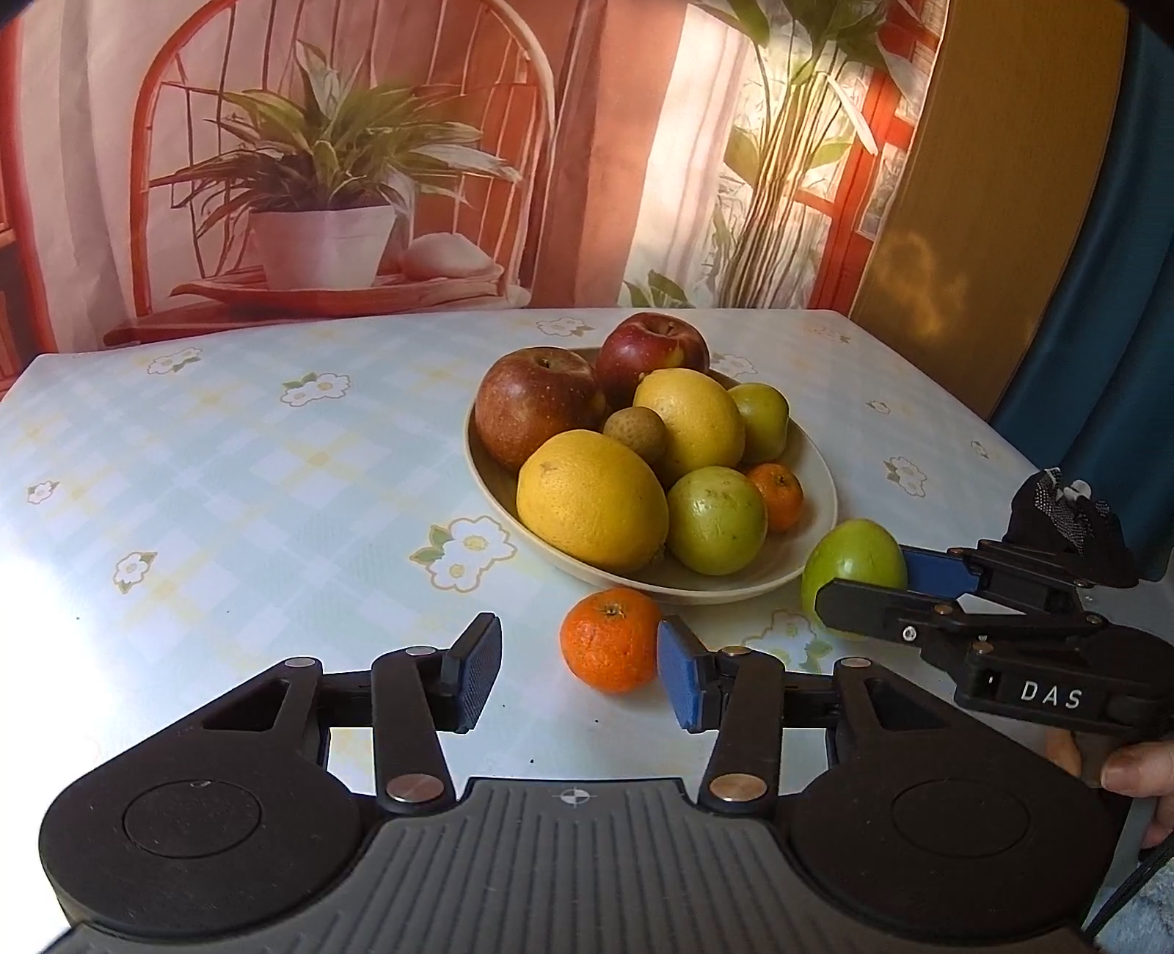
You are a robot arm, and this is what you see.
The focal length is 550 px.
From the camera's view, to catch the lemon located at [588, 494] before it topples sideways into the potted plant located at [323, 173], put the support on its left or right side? Left
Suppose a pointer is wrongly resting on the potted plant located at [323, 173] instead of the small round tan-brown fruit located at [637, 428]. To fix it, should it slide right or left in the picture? Right
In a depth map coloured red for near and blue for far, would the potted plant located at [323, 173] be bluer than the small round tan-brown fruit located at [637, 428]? Yes
